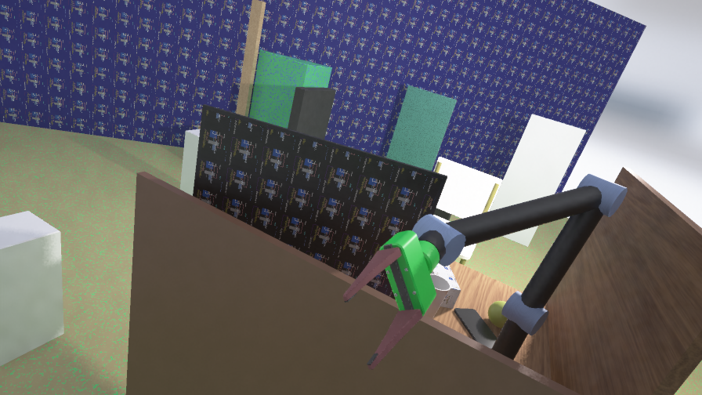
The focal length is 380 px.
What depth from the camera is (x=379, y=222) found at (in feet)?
2.790

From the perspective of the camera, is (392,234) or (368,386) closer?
(368,386)

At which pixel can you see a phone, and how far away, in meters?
(475, 326), 1.066 meters

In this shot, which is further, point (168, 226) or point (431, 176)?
point (168, 226)

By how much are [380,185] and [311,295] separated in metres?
0.270

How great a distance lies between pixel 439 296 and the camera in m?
1.007

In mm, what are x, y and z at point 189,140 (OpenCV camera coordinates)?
(-1138, -402, 2700)

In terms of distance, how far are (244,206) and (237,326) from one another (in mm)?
265

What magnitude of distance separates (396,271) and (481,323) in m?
0.698

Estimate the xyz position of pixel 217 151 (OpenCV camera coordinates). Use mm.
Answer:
(-296, -102, 847)

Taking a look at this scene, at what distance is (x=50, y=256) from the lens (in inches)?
55.18

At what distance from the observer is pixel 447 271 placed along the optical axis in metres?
1.182

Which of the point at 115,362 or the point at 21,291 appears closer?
the point at 21,291

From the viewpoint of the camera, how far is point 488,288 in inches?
50.81

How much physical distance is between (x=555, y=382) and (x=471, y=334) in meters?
0.461

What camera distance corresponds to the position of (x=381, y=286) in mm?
907

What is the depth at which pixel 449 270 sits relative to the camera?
1189 millimetres

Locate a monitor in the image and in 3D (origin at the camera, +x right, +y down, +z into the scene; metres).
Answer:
(310,190), at (-0.089, -0.017, 0.847)

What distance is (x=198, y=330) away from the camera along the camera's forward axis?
894 millimetres
